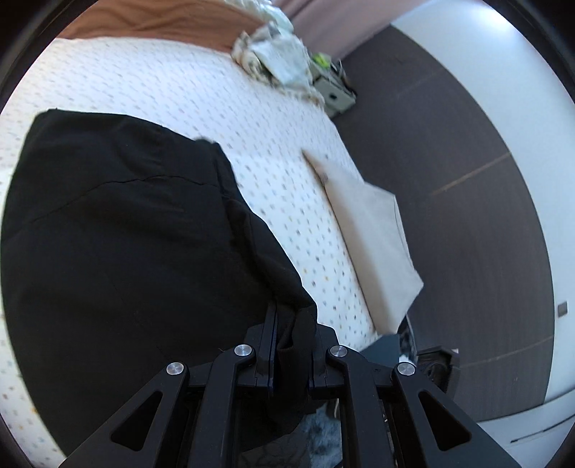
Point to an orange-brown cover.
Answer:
[161, 18]

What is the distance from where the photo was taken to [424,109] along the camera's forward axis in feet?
3.42

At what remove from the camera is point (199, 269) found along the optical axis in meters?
0.18

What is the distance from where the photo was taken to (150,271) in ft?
0.51

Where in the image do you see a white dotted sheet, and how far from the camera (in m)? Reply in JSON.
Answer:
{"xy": [201, 100], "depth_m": 0.350}

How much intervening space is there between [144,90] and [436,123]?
1.51 metres

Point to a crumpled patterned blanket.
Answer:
(276, 58)

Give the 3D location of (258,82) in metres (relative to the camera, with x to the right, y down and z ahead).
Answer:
(-0.090, -0.481, 0.496)

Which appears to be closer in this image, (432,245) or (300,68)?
(300,68)

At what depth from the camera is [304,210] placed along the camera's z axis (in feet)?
1.33

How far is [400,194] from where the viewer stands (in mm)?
1315

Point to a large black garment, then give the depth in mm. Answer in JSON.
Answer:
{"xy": [119, 230], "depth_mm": 151}

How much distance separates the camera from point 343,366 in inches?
2.81

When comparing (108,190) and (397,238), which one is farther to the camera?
(397,238)

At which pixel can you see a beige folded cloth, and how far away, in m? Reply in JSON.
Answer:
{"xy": [373, 245], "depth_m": 0.462}

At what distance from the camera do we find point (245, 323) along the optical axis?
7.38 inches

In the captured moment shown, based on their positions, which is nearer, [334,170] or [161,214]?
[161,214]

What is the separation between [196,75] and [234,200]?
42.0 cm

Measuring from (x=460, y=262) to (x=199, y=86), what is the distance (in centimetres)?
151.5

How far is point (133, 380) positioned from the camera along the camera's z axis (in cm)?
11.1

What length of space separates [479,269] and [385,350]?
2.629 ft

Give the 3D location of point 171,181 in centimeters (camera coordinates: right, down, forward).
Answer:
(-11.8, -7.0, 19.3)
